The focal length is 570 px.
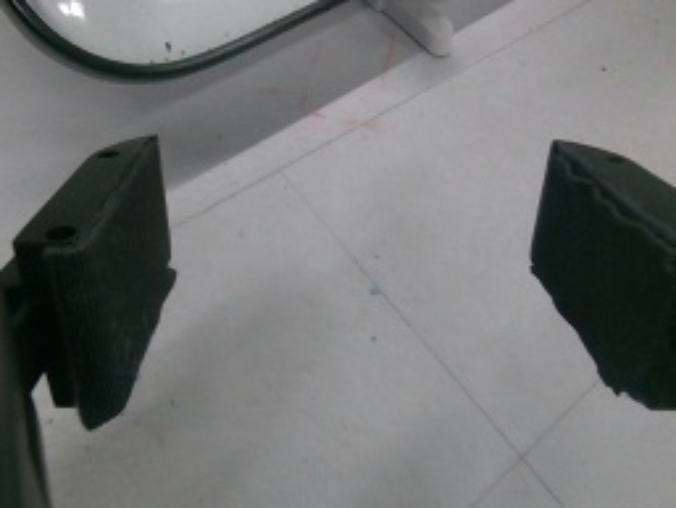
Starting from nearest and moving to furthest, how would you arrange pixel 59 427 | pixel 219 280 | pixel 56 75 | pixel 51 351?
pixel 51 351
pixel 59 427
pixel 219 280
pixel 56 75

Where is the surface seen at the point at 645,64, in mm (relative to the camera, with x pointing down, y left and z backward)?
(-66, -107, -200)

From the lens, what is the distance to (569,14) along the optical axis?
0.678 ft

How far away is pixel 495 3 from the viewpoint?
20.3 centimetres

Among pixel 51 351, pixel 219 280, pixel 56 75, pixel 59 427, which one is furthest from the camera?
pixel 56 75

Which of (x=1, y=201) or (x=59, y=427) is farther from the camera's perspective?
(x=1, y=201)

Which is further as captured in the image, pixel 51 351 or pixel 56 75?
pixel 56 75

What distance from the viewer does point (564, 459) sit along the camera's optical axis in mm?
132

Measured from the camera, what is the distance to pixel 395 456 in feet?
0.414

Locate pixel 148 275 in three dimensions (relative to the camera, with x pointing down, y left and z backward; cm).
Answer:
(0.4, 3.2, -9.6)

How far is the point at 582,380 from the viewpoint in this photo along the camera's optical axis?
142mm

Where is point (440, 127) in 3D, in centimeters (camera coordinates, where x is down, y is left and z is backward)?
(-3.8, -3.1, -17.3)

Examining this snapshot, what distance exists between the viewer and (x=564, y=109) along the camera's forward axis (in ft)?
0.603

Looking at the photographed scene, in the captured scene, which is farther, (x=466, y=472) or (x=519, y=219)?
(x=519, y=219)

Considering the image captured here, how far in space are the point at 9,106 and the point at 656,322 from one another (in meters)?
0.162

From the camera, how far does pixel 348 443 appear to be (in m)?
0.126

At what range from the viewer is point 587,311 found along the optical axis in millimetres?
94

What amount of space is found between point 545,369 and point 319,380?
0.183 ft

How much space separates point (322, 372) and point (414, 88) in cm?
9.5

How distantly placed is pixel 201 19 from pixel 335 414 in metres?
0.095

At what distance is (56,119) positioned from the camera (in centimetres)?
15.4

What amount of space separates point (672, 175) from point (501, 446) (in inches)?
4.13
